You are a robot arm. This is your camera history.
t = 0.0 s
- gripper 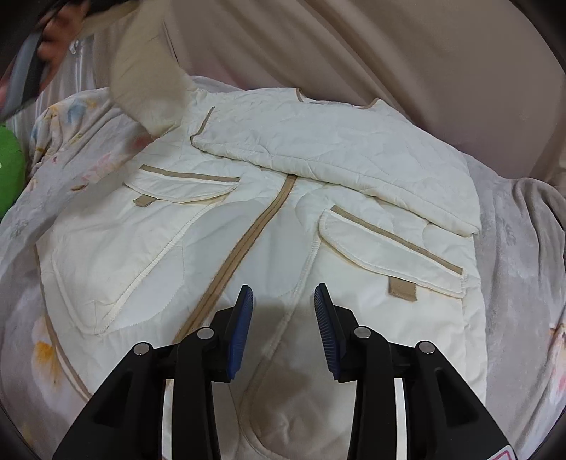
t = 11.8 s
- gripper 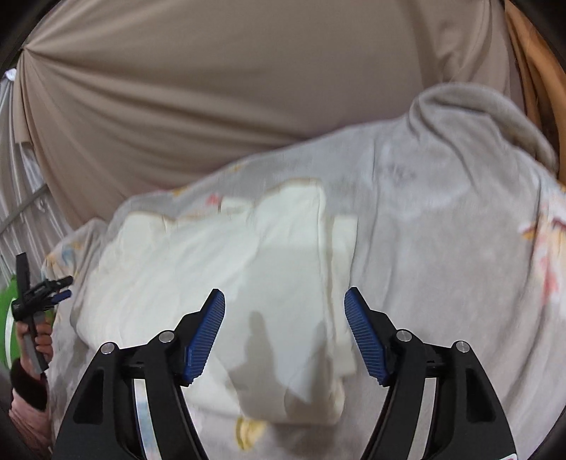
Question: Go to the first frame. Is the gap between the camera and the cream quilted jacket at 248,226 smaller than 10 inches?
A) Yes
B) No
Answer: A)

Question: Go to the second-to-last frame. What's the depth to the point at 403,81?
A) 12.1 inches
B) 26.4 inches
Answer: A)

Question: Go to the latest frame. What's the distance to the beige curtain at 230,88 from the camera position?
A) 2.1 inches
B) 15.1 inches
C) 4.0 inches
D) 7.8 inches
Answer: B)

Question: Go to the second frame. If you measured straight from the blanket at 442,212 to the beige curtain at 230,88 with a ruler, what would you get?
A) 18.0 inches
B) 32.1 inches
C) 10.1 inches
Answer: A)

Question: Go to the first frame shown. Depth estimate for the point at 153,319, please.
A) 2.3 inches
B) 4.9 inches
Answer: B)

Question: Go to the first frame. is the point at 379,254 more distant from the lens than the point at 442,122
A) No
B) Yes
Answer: A)

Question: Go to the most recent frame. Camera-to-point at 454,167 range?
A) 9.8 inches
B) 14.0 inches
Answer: A)

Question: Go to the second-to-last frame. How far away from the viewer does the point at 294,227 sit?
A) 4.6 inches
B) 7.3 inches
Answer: B)

